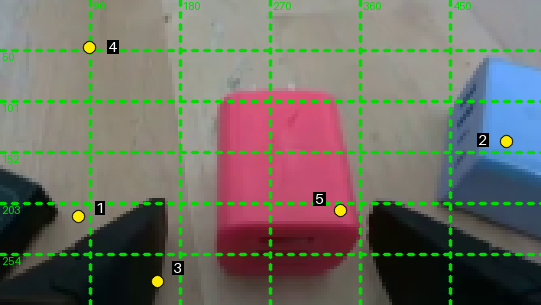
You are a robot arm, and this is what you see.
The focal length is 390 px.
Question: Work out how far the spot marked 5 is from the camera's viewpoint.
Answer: 8.4 centimeters

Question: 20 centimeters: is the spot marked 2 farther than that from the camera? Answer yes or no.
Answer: no

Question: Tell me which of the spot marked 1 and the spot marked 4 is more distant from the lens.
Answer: the spot marked 4

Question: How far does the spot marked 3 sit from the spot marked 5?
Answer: 4.7 centimeters

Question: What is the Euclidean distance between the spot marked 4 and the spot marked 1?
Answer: 7.8 centimeters

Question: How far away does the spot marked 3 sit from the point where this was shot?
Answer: 9.3 centimeters

